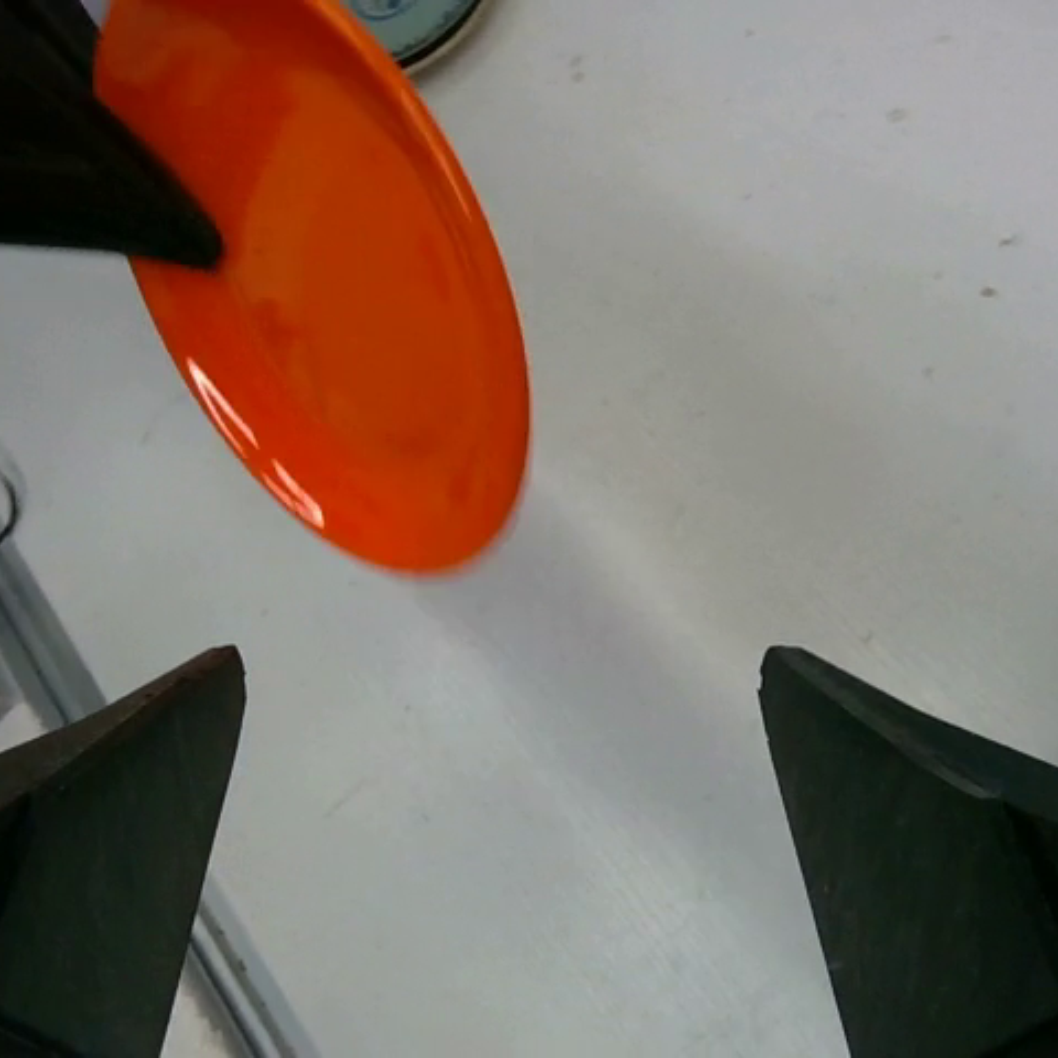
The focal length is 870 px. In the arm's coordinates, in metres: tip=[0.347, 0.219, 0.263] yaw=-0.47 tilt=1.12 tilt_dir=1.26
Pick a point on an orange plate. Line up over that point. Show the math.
Orange plate: at (344, 331)
Going straight down, the gripper lands at: (681, 729)
Gap right in the image ≈ -0.070 m
Gap up in the image ≈ 0.110 m
Image right, in the arm's axes = (cos(yaw), sin(yaw)) = (cos(-0.47), sin(-0.47)) = (0.892, -0.453)
Image up, in the arm's axes = (-sin(yaw), cos(yaw)) = (0.453, 0.892)
Move = gap right × image right + gap up × image up = -0.070 × (0.892, -0.453) + 0.110 × (0.453, 0.892) = (-0.013, 0.130) m
New position = tip + move = (0.347, 0.219) + (-0.013, 0.130) = (0.334, 0.349) m
Distance to move = √((-0.013)² + 0.130²) = 0.131 m
Lined up already (within 0.02 m)? 0.131 ≥ 0.02, so no
